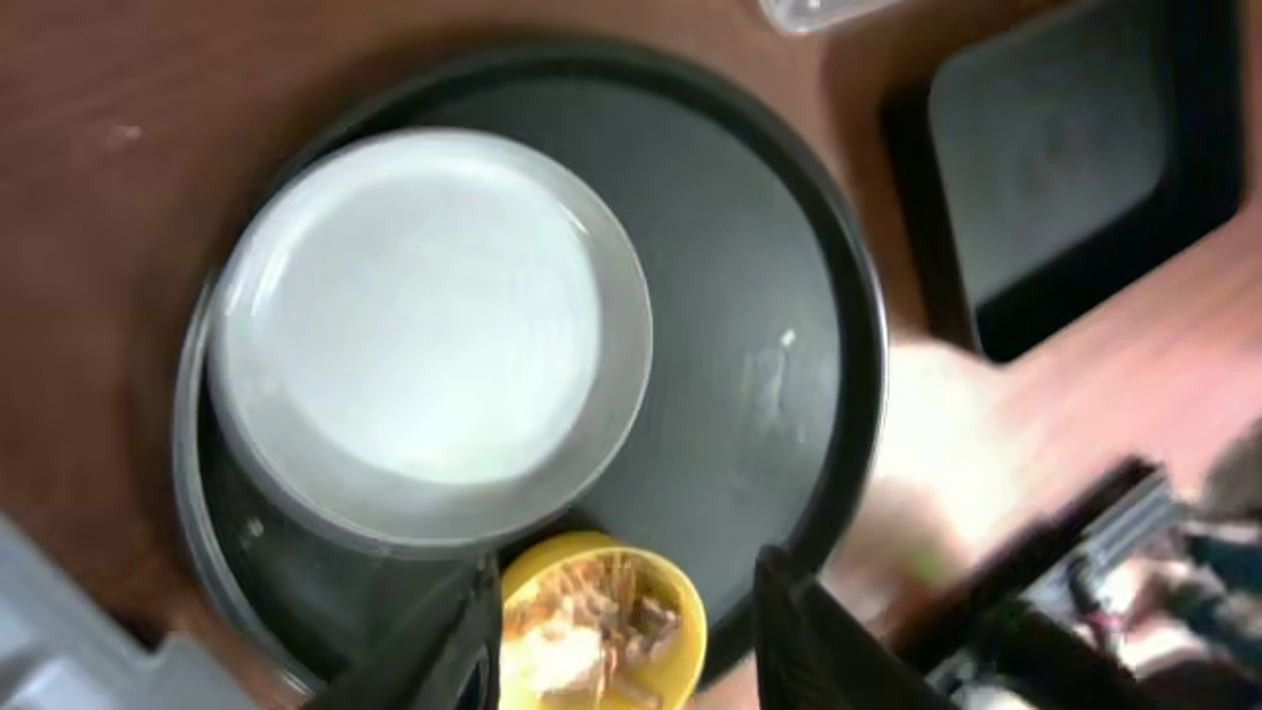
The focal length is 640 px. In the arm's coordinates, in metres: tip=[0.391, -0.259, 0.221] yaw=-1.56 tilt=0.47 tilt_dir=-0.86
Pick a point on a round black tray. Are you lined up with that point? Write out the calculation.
Round black tray: pixel (734, 476)
Spot straight below the gripper: (456, 355)
Error right in the picture ≈ 0.158 m
Error up in the picture ≈ -0.081 m
Picture right, in the arm's axes = (cos(yaw), sin(yaw)) = (cos(-1.56), sin(-1.56)) = (0.011, -1.000)
Picture up, in the arm's axes = (-sin(yaw), cos(yaw)) = (1.000, 0.011)
Move = error right · picture right + error up · picture up = 0.158 · (0.011, -1.000) + (-0.081) · (1.000, 0.011) = (-0.079, -0.159) m
Goal = tip + move = (0.391, -0.259) + (-0.079, -0.159) = (0.312, -0.418) m
Distance to move = √((-0.079)² + (-0.159)²) = 0.178 m
Lined up (within 0.02 m)? 0.178 ≥ 0.02, so no
